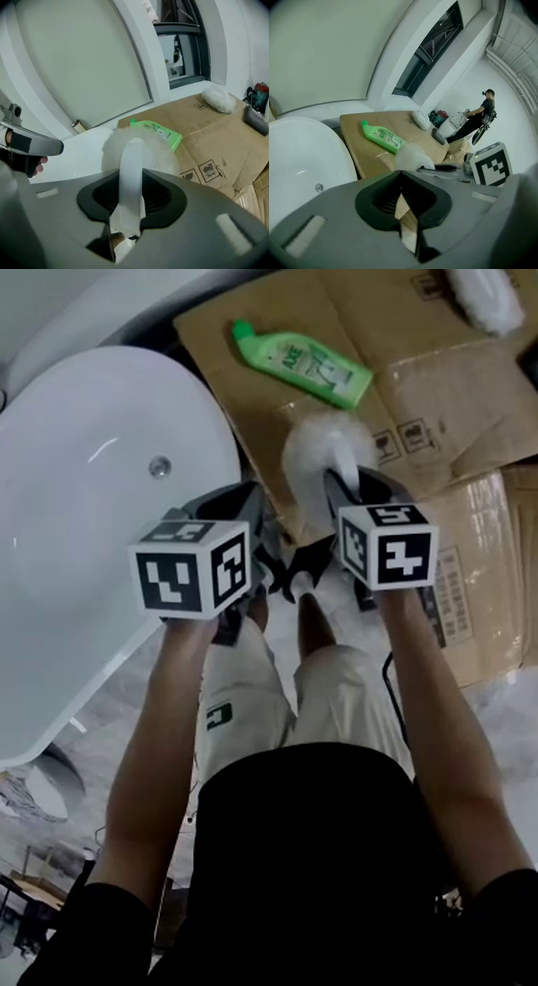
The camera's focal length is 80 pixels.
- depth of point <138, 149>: 10.4 centimetres.
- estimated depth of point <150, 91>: 61.2 centimetres.
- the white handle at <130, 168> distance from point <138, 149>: 2.7 centimetres.
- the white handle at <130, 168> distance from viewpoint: 8.9 centimetres.
